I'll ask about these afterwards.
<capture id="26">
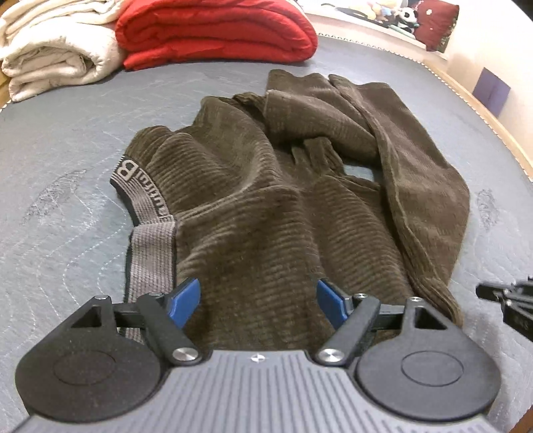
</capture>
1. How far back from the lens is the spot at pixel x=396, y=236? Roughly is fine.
roughly 260 mm
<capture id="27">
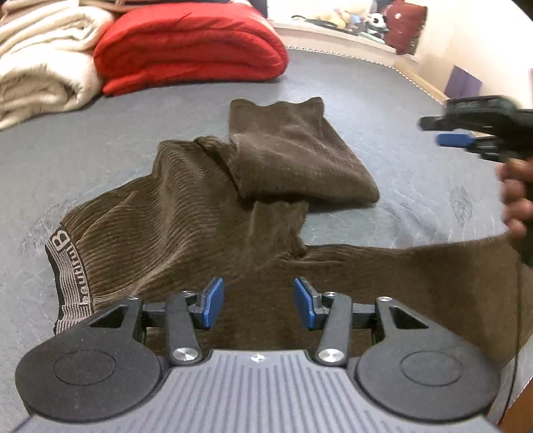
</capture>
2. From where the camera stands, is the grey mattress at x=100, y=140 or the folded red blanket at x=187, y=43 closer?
the grey mattress
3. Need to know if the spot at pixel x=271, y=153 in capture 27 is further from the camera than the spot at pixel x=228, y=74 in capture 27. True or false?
false
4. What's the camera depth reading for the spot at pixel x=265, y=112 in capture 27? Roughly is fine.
roughly 520 mm
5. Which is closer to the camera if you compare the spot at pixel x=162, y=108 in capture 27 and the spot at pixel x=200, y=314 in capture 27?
the spot at pixel x=200, y=314 in capture 27
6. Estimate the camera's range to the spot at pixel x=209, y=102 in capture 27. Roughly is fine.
roughly 574 mm
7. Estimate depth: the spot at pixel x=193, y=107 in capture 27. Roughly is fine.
roughly 552 mm
